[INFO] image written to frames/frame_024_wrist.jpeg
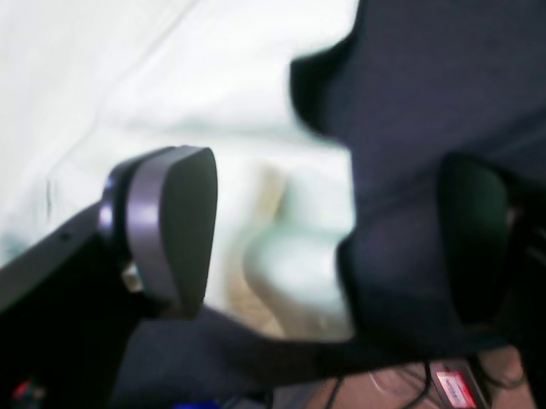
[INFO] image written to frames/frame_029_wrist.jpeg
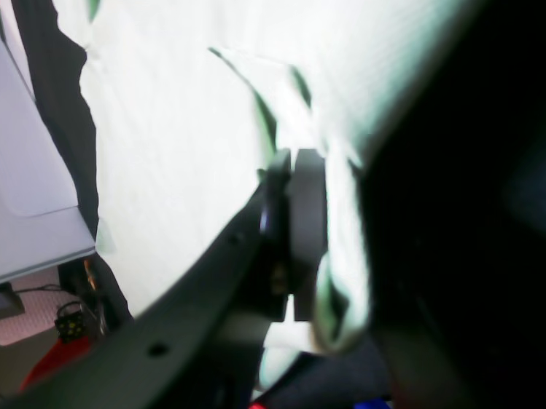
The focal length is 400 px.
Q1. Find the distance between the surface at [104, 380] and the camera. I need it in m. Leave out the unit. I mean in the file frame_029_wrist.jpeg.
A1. 0.054

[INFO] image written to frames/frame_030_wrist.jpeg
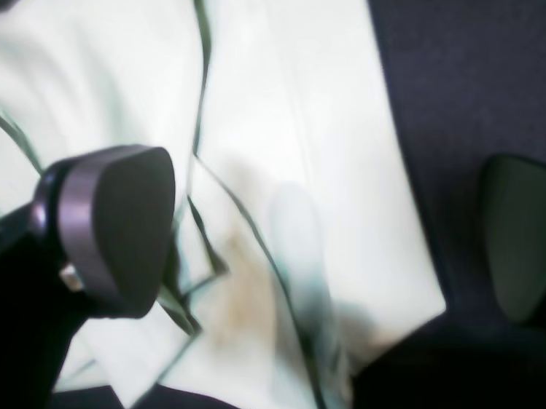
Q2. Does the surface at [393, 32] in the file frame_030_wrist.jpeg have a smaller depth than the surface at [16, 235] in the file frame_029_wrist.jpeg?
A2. Yep

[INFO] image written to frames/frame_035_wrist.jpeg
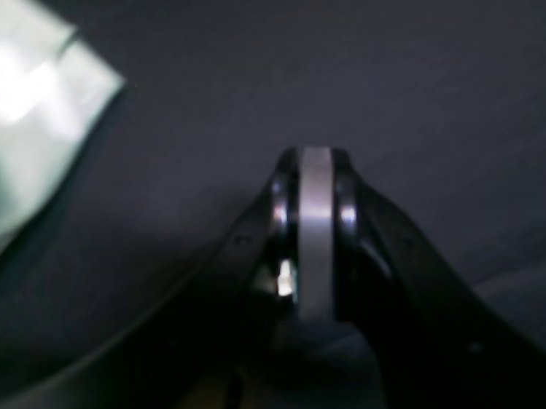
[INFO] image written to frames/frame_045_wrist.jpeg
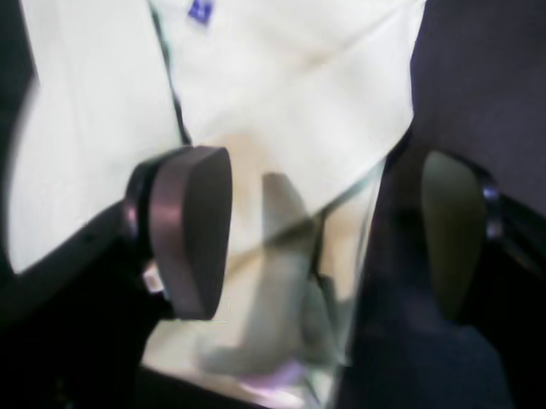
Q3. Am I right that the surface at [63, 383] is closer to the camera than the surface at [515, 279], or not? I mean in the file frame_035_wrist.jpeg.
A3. Yep

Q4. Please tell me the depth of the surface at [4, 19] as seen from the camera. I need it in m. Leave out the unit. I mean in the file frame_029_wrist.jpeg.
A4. 0.842

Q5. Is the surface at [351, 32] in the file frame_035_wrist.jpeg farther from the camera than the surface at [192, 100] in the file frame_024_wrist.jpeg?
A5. Yep

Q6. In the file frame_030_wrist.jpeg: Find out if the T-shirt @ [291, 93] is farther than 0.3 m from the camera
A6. Nope

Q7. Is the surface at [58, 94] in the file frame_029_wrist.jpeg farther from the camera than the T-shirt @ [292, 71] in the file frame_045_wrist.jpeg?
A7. Yep

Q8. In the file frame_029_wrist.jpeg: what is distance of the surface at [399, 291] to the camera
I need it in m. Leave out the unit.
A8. 0.072

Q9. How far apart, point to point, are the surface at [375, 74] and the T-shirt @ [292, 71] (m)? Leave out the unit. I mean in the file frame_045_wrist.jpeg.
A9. 0.040

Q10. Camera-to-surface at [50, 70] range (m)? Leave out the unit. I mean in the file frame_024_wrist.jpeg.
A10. 0.211

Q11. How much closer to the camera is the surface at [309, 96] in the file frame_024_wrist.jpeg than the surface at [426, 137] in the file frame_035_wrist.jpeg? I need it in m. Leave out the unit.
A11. 0.057

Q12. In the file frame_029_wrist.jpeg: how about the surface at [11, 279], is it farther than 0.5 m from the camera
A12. Yep

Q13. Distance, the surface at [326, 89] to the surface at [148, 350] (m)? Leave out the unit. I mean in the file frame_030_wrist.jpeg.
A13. 0.167

